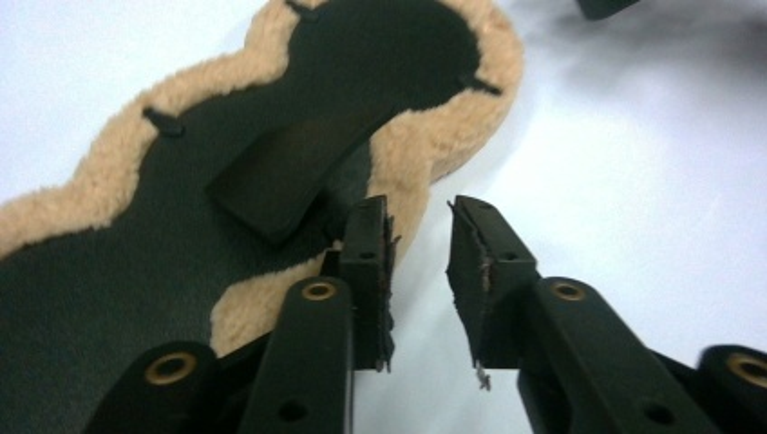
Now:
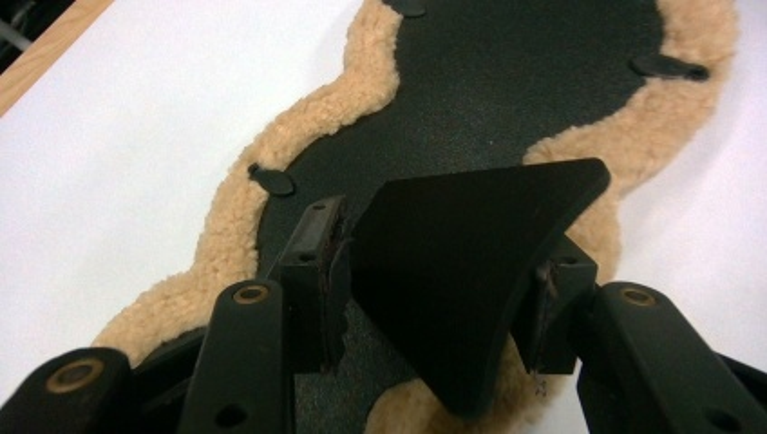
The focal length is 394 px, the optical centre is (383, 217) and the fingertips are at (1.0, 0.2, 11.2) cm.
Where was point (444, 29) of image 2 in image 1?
[330, 34]
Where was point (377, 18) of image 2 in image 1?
[278, 14]
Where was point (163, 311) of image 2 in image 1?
[30, 215]
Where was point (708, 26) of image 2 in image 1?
[504, 63]
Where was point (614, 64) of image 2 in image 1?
[444, 77]
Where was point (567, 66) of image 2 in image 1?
[412, 72]
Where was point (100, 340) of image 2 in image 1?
out of view
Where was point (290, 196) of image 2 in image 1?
[179, 137]
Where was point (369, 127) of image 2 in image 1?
[257, 95]
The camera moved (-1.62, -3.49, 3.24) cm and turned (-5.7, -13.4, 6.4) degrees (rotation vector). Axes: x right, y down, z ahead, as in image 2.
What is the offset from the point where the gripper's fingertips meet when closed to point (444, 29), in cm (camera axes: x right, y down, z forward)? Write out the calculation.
Match in image 1: (330, 34)
Lens distortion: small
Without the rotation = (330, 34) rotated by (5.7, 13.4, -6.4) degrees = (399, -12)
Disparity in x = 399 - 444 = -45 px
Pixels from centre = 399 - 383 = 16 px
Depth = (focal length · move right - pixels from centre · move ahead) / disparity = (394 · (-1.62) - 16 · 3.24) / (-45) = (-638.28 - 51.84) / (-45) = -690.12 / (-45) = 15.3 cm
Right of the camera = (x - centre x) · depth / focal length = (444 - 383) · 15.3 / 394 = 2.4 cm
Down from the camera = (y - centre y) · depth / focal length = (29 - 217) · 15.3 / 394 = -7.3 cm
Offset = (right, down, depth) - fingertips = (2.4, -7.3, 15.3) - (1.0, 0.2, 11.2) = (1.4, -7.5, 4.1) cm
If I closed now, would that point be between the fingertips? no
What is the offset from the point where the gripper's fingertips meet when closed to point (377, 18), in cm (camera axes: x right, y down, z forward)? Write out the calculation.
Match in image 1: (278, 14)
Lens distortion: small
Without the rotation = (278, 14) rotated by (5.7, 13.4, -6.4) degrees = (345, -20)
Disparity in y = -20 - 18 = -38 px
Pixels from centre = -20 - 217 = -237 px
Depth = (focal length · move down - pixels from centre · move ahead) / disparity = (394 · (-3.49) - (-237) · 3.24) / (-38) = (-1375.06 - (-767.88)) / (-38) = -607.18 / (-38) = 16.0 cm
Right of the camera = (x - centre x) · depth / focal length = (377 - 383) · 16.0 / 394 = -0.2 cm
Down from the camera = (y - centre y) · depth / focal length = (18 - 217) · 16.0 / 394 = -8.1 cm
Offset = (right, down, depth) - fingertips = (-0.2, -8.1, 16.0) - (1.0, 0.2, 11.2) = (-1.2, -8.3, 4.8) cm
If I closed now, would that point be between the fingertips? no
